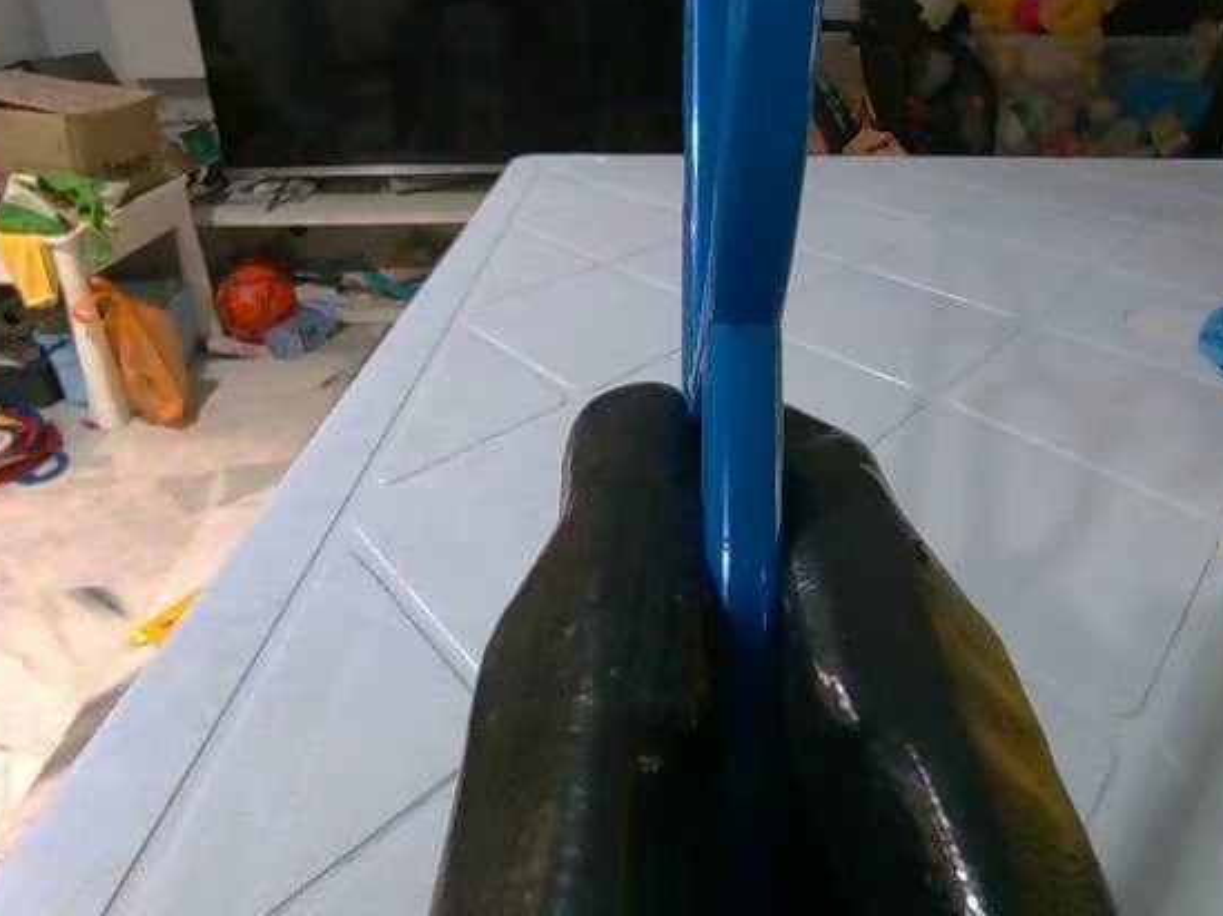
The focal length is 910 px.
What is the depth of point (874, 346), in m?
0.432
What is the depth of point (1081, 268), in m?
0.543
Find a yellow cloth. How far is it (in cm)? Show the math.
Location: (30, 259)
Edge pixels: (14, 234), (50, 305)
Size in pixels = sqrt((50 - 14)**2 + (305 - 234)**2) = 80 px
Real size ~ 13.7 cm
Depth = focal length * real size / size in pixels = 910 * 13.7 / 80 = 155.8 cm
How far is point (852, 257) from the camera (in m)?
0.554
